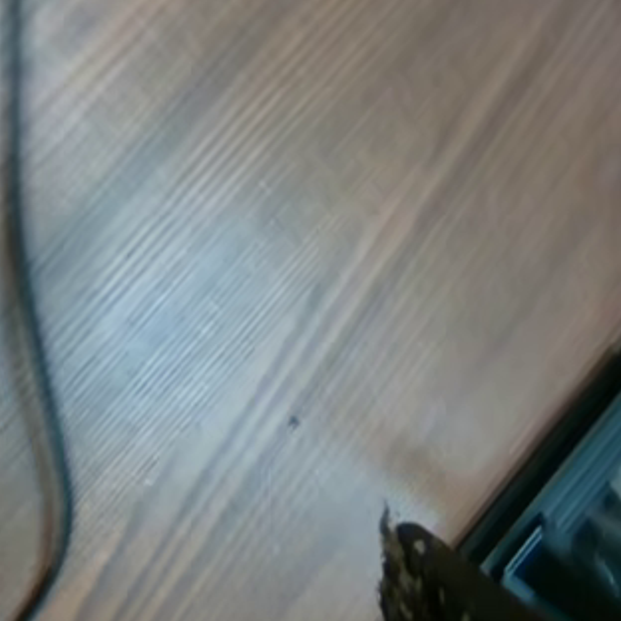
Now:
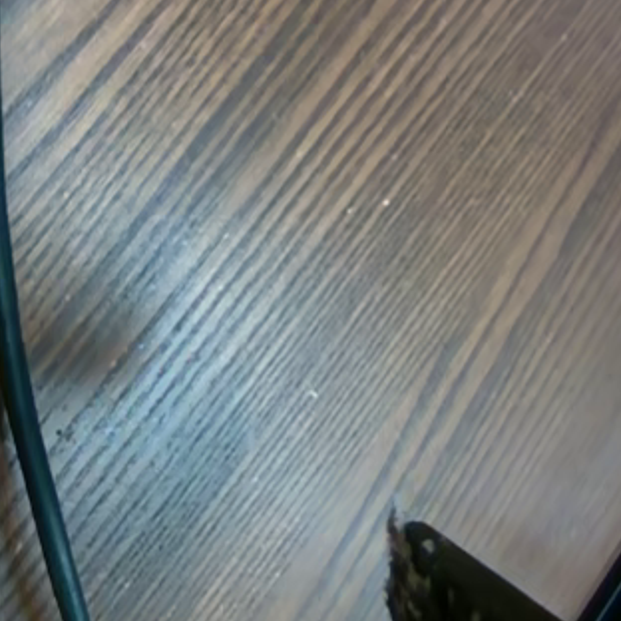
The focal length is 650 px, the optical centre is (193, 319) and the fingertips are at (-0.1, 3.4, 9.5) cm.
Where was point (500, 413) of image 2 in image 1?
[370, 340]
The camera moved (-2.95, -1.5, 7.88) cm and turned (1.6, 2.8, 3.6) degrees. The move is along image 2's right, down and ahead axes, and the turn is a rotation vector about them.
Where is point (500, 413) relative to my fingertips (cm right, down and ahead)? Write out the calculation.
In image 1: (370, 340)
Lens distortion: small
With the camera's turn undone = (370, 340) rotated by (-1.6, -2.8, -3.6) degrees = (338, 348)
Disparity in x = 338 - 500 = -162 px
Pixels from centre = 338 - 193 = 145 px
Depth = (focal length × move right - pixels from centre × move ahead) / disparity = (650 × (-2.95) - 145 × 7.88) / (-162) = (-1917.5 - 1142.6) / (-162) = -3060.1 / (-162) = 18.9 cm
Right of the camera = (x - centre x) × depth / focal length = (500 - 193) × 18.9 / 650 = 8.9 cm
Down from the camera = (y - centre y) × depth / focal length = (413 - 319) × 18.9 / 650 = 2.7 cm
Offset = (right, down, depth) - fingertips = (8.9, 2.7, 18.9) - (-0.1, 3.4, 9.5) = (9.0, -0.7, 9.4) cm
Is that point where the fingertips would close? no
